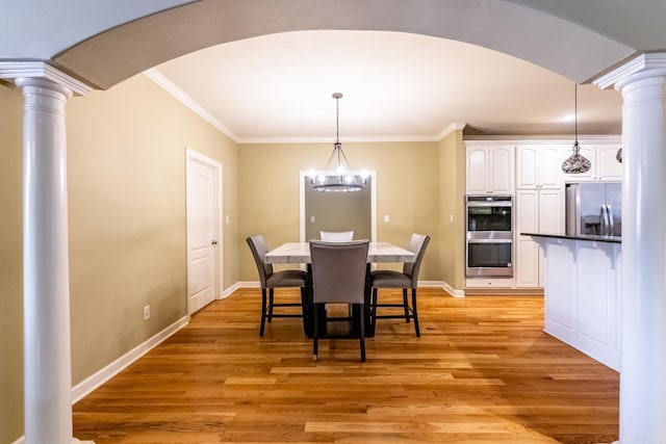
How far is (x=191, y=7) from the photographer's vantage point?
4.45 ft

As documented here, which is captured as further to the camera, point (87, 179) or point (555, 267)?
point (555, 267)

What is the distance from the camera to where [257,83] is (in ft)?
10.3

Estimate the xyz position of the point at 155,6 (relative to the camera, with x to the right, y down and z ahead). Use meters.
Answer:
(-0.71, -0.87, 1.32)

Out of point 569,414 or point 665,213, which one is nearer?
point 665,213

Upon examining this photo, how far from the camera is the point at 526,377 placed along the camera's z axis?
7.49ft

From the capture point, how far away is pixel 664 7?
4.35 ft

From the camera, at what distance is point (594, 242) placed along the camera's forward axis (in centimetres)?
250

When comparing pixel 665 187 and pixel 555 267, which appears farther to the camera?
pixel 555 267

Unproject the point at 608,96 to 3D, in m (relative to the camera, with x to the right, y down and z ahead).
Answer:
(2.91, -1.33, 3.47)

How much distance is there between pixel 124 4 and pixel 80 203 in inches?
50.7

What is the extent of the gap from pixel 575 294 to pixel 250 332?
2.92m

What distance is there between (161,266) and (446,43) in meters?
3.01

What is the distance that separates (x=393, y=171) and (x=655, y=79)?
3.92 metres

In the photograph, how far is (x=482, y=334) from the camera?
313 centimetres

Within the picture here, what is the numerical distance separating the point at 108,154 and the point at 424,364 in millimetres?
2753

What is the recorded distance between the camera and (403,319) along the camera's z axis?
11.8ft

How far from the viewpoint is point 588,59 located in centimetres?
148

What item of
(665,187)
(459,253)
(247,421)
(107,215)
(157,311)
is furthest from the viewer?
(459,253)

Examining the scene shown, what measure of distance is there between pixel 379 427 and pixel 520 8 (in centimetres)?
208

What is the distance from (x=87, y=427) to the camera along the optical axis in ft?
5.80

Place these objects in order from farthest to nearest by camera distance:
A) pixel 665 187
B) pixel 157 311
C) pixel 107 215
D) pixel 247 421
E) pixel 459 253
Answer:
pixel 459 253 > pixel 157 311 > pixel 107 215 > pixel 247 421 > pixel 665 187

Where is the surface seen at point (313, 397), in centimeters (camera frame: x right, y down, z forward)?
(-12, 109, 203)
